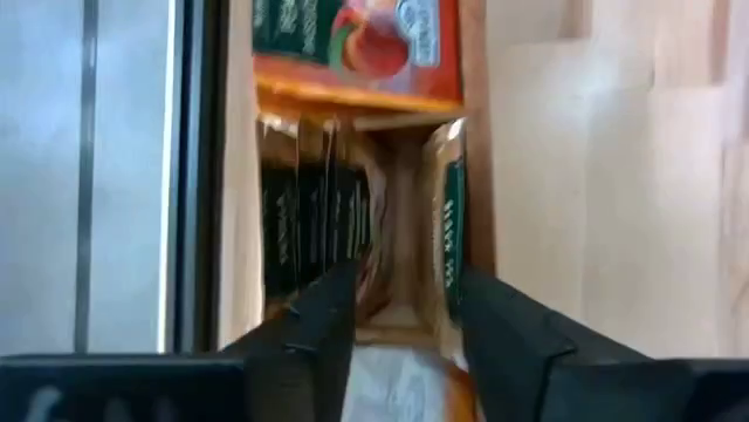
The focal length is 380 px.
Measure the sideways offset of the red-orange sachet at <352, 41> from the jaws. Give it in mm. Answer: 18 to the left
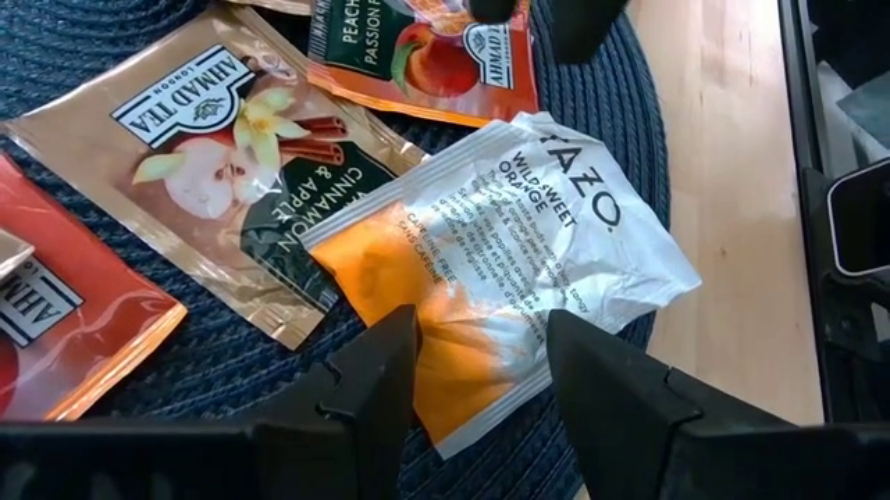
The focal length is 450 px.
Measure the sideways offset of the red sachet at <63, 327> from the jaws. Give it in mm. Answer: 79 to the left
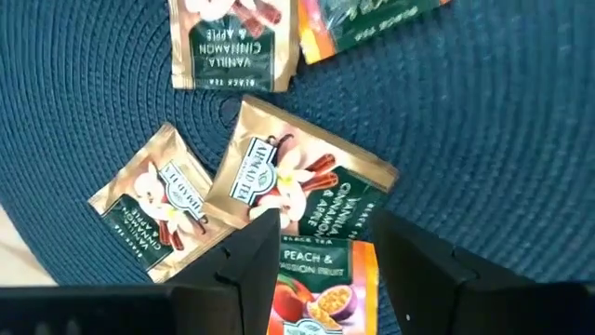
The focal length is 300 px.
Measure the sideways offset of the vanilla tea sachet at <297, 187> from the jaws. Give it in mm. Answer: 13 to the left
